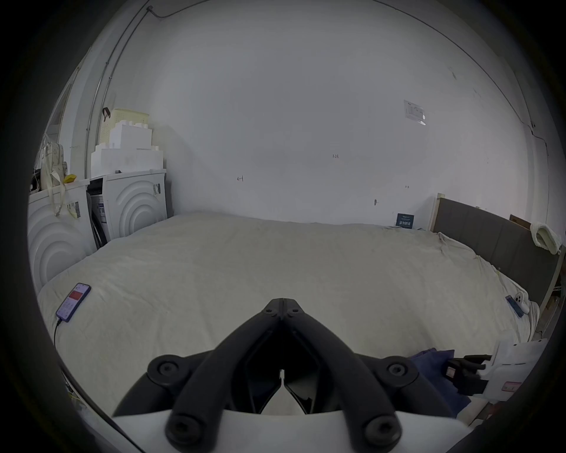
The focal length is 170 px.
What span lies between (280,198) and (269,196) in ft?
0.249

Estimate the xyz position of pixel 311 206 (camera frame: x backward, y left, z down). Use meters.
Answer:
(-1.152, -0.195, -0.140)

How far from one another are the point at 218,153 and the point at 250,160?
0.249 meters

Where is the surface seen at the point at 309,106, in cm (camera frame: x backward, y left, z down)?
(-94.4, -17.6, -82.0)

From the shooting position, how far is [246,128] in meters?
1.022

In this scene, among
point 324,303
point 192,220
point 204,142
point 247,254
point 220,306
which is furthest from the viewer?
point 204,142

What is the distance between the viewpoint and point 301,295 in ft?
1.359

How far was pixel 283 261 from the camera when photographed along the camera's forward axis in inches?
22.99

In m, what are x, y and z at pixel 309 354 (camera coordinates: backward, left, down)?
(-0.061, -0.012, 0.057)

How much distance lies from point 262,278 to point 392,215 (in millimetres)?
1142

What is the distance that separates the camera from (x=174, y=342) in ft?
0.752

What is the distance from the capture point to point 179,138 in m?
1.058

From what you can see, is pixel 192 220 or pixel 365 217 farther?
pixel 365 217

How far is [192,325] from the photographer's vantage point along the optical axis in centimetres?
28.3

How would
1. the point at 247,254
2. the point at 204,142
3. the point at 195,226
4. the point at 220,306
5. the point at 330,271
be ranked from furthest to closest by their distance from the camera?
the point at 204,142
the point at 195,226
the point at 247,254
the point at 330,271
the point at 220,306

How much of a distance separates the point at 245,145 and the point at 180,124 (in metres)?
0.633

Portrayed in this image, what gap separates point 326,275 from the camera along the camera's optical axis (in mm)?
506

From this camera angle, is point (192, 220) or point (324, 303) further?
point (192, 220)

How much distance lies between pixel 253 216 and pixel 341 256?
0.743m

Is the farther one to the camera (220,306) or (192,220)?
(192,220)

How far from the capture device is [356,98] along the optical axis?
0.888m

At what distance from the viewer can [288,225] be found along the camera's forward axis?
101.1 cm

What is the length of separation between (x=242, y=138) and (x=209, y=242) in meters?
0.787
